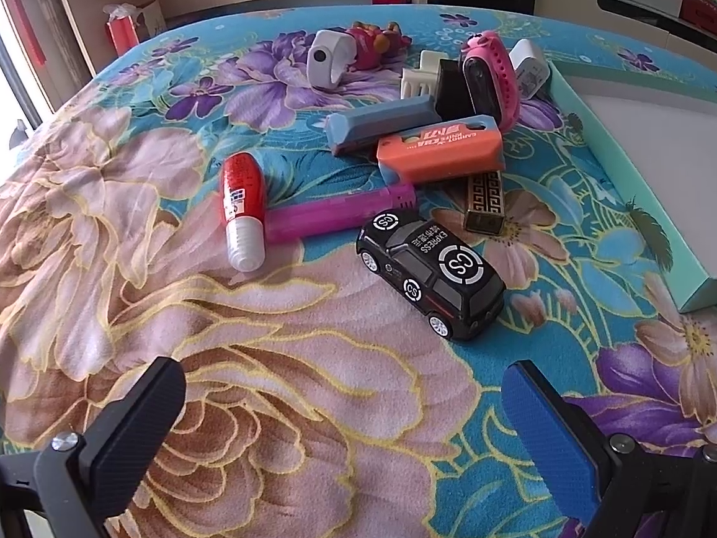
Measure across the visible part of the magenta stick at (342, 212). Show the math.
True size ~ 8.0 cm
Opposite edges: (265, 227), (416, 198)
Size in the image = sqrt((416 - 265)**2 + (227 - 198)**2) = 154 px
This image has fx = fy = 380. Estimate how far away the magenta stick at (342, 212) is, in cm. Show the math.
Depth = focal length * true size / size in the image = 380 * 8.0 / 154 = 19.7 cm
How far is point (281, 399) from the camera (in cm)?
14.7
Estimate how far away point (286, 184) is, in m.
0.226
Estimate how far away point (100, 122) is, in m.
0.301
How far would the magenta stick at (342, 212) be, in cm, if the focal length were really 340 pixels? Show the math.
Depth = focal length * true size / size in the image = 340 * 8.0 / 154 = 17.7 cm
